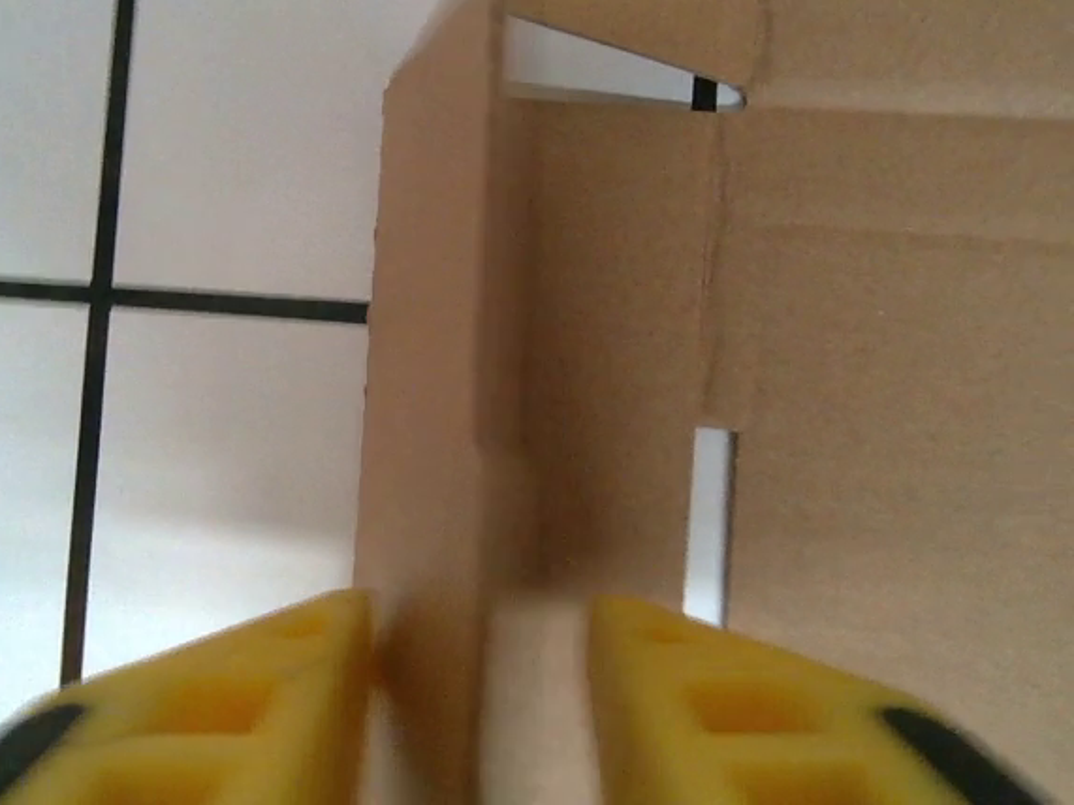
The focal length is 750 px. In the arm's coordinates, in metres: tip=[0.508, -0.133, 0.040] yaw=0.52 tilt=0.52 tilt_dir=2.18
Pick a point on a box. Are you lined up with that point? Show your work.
Box: at (824, 273)
Spot straight below the gripper: (487, 577)
Offset right in the image ≈ 0.053 m
Offset up in the image ≈ 0.049 m
Image right, in the arm's axes = (cos(yaw), sin(yaw)) = (cos(0.52), sin(0.52)) = (0.868, 0.497)
Image up, in the arm's axes = (-sin(yaw), cos(yaw)) = (-0.497, 0.868)
Move = offset right × image right + offset up × image up = 0.053 × (0.868, 0.497) + 0.049 × (-0.497, 0.868) = (0.022, 0.069) m
Target = tip + move = (0.508, -0.133) + (0.022, 0.069) = (0.530, -0.064) m
Distance to move = √(0.022² + 0.069²) = 0.072 m
Lined up (within 0.02 m)? 0.072 ≥ 0.02, so no
